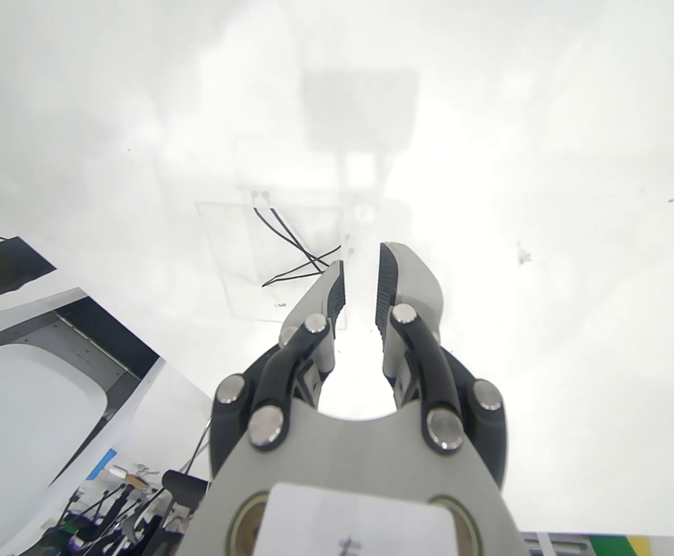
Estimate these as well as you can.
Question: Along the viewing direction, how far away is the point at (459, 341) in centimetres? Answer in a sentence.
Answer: The camera is 21.2 cm from the point at (459, 341).

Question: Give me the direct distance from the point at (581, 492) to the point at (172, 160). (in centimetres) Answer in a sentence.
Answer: The distance is about 56.2 cm.

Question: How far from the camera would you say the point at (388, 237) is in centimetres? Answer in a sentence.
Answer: It's roughly 17.7 cm from the lens.

